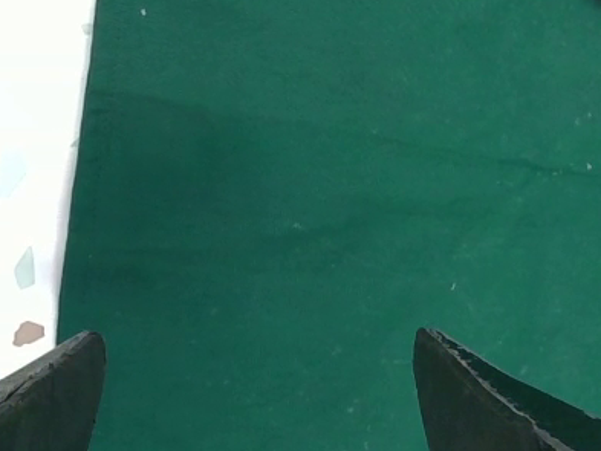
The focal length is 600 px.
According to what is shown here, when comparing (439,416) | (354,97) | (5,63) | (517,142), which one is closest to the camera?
(439,416)

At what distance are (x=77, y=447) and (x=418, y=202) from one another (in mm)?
167

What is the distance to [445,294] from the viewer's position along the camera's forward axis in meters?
0.263

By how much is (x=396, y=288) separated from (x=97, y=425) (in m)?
0.130

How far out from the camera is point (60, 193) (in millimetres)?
199

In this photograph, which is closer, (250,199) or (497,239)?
(250,199)

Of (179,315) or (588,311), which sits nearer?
(179,315)

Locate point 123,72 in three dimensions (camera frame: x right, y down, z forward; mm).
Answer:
(-59, -51, 197)

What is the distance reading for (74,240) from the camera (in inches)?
7.95

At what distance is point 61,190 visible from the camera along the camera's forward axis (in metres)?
0.199

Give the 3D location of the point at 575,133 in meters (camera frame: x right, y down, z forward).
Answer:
(0.125, -0.042, 0.272)

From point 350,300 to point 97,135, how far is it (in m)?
0.118

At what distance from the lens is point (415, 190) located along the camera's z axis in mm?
247

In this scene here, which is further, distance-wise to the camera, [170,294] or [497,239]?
[497,239]

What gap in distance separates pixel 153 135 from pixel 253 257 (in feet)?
0.191

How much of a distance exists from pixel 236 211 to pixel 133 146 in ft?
0.143

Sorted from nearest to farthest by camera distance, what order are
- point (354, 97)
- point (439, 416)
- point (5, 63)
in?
1. point (439, 416)
2. point (5, 63)
3. point (354, 97)

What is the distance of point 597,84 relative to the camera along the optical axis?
0.892ft

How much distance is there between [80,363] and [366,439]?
169 millimetres

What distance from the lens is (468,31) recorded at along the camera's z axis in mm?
242

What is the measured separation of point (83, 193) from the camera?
20.0 cm

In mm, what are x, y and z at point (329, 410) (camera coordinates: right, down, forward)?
(12, 79, 253)

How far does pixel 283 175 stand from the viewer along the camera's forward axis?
0.224m
